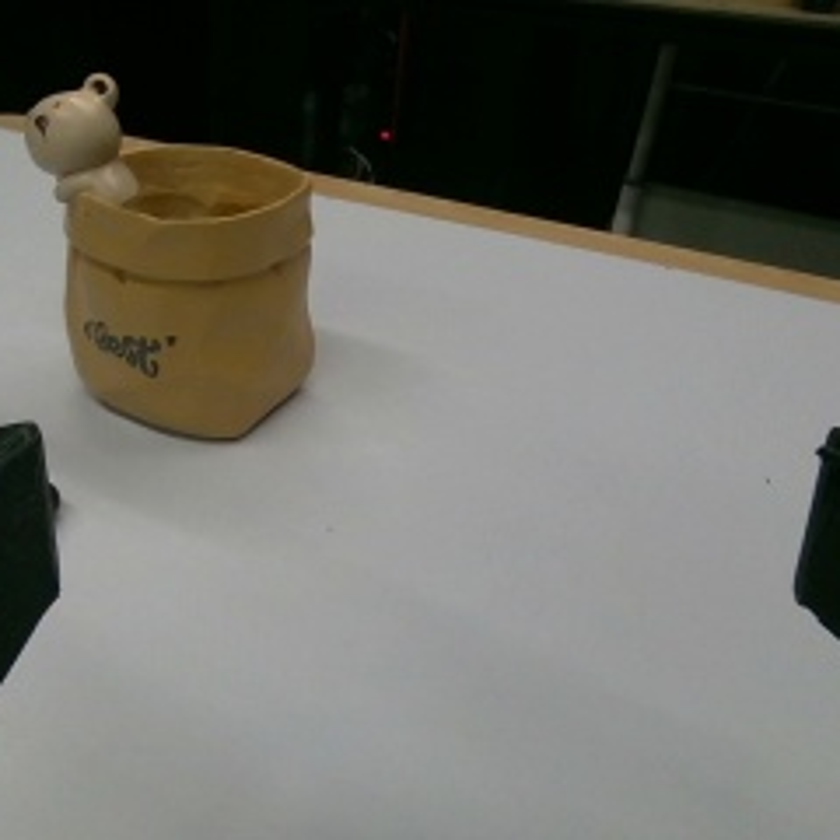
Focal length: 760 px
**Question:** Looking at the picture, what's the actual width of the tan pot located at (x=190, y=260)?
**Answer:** 7.6 centimeters

